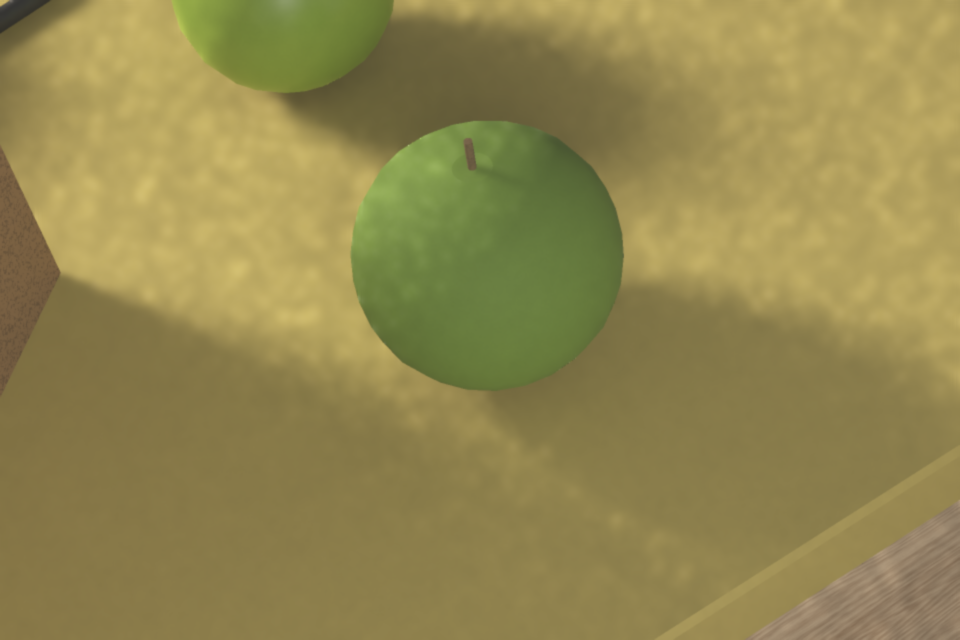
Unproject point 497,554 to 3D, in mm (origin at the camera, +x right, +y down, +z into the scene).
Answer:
(5, 66, 465)

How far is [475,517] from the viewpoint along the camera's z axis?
47.4 centimetres

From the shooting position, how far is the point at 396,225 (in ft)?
1.50

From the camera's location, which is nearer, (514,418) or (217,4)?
(514,418)

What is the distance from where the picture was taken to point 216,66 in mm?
571

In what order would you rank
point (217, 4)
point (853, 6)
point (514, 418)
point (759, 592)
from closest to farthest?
1. point (759, 592)
2. point (514, 418)
3. point (217, 4)
4. point (853, 6)

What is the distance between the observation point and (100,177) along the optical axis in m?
0.58

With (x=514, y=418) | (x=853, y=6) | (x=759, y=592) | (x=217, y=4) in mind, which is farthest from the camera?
(x=853, y=6)

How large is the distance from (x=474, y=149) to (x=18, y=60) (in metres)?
0.24

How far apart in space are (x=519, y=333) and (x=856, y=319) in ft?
0.37

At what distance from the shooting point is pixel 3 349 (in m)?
0.52

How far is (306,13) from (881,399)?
0.732 feet

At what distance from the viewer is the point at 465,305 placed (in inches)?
17.77

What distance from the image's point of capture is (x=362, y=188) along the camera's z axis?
563mm

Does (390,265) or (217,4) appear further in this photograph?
(217,4)

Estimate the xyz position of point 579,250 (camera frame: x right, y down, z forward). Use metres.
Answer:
(0.027, -0.019, 0.457)

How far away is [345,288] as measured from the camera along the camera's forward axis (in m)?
0.54

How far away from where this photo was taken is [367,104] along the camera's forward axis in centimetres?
58.9

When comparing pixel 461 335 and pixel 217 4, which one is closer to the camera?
pixel 461 335

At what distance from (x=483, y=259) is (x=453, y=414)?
67 millimetres

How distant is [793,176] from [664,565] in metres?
0.15

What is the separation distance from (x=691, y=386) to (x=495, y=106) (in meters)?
0.14

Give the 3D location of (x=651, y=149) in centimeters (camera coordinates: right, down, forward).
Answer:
(5.8, -5.7, 55.8)
